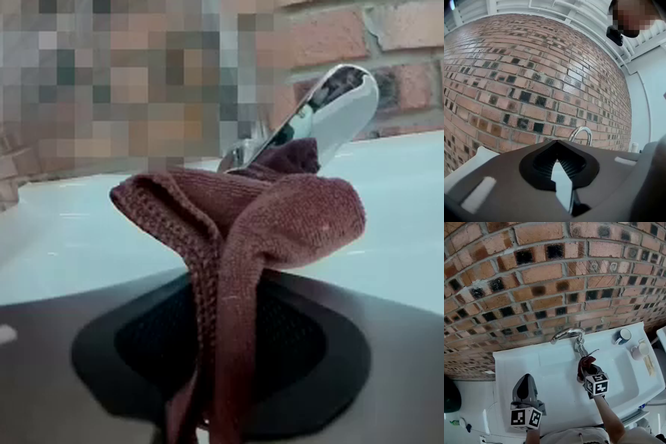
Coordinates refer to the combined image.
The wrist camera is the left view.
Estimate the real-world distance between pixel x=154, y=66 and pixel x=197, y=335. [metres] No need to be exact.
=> About 0.26 m apart.
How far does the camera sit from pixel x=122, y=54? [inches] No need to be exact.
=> Pixel x=122, y=54 sits about 8 in away.
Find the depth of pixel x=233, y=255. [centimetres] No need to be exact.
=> I'd say 9 cm.
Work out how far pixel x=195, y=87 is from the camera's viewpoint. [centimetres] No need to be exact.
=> The depth is 22 cm.
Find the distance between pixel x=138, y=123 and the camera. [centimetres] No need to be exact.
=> 26 cm or so.
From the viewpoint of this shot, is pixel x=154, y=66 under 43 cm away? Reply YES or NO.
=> YES
